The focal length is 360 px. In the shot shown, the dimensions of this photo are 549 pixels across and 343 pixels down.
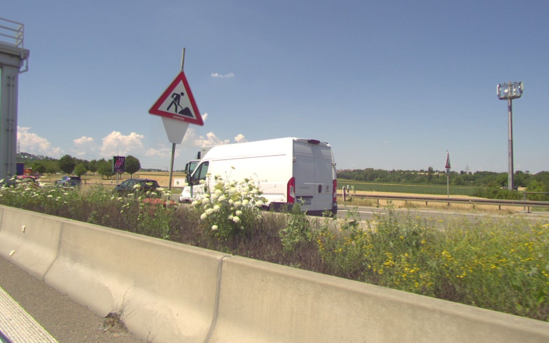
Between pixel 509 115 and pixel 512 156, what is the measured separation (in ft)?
27.8

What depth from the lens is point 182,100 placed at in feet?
24.0

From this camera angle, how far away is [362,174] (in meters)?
8.87

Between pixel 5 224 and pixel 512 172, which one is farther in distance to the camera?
pixel 512 172

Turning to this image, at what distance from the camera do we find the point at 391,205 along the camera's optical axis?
363cm

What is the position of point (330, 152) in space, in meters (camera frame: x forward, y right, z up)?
(7.86, 1.25, 0.40)

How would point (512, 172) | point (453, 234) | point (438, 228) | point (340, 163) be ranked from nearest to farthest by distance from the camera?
point (340, 163) → point (453, 234) → point (438, 228) → point (512, 172)

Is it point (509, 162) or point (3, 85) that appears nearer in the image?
point (3, 85)

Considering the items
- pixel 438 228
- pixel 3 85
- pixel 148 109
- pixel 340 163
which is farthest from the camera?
pixel 3 85

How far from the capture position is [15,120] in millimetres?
14584

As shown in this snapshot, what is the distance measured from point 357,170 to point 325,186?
1323 millimetres

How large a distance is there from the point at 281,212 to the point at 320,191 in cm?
124

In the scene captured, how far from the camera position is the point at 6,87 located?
14.4 m

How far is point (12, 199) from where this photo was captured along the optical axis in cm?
1102

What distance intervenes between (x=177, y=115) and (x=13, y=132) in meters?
11.2

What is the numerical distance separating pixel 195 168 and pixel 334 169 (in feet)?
55.1

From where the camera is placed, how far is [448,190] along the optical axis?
839 inches

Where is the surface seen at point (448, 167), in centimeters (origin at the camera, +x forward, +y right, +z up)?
(2133, 1054, 27)

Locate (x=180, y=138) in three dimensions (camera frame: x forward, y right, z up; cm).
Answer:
(722, -188, 64)

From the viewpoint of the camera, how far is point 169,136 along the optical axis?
7.08 metres

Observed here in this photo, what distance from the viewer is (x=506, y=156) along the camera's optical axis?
74.5 m

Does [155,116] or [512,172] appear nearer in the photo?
[155,116]

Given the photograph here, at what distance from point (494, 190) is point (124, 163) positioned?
71401 mm
